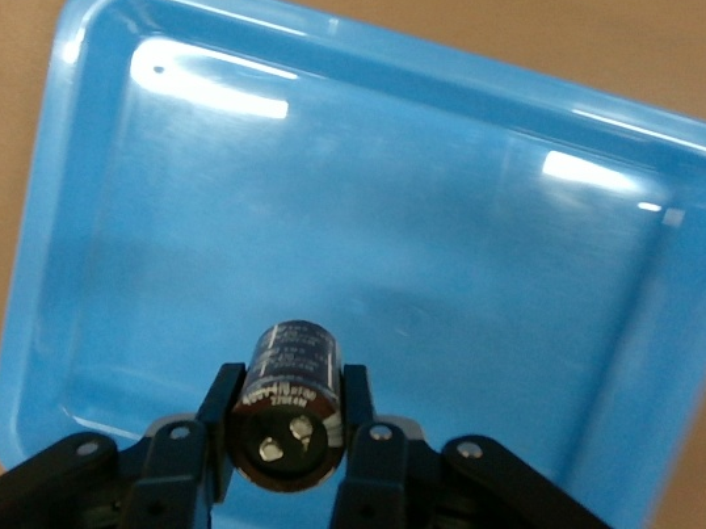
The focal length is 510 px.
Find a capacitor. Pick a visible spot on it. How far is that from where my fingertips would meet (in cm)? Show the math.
Where the fingertips would meet: pixel (292, 412), depth ≈ 16.4 cm
Capacitor: pixel (286, 423), depth ≈ 12.3 cm
Ahead = object depth − fingertip depth = 12.3 − 16.4 = -4.1 cm
Right of the fingertips ≈ 0.1 cm
Down from the fingertips ≈ -1.3 cm
Distance = √(ahead² + right² + down²) = √((-4.1)² + 0.1² + (-1.3)²) = 4.3 cm
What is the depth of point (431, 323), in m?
0.271
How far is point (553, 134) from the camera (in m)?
0.248
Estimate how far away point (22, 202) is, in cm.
26.5
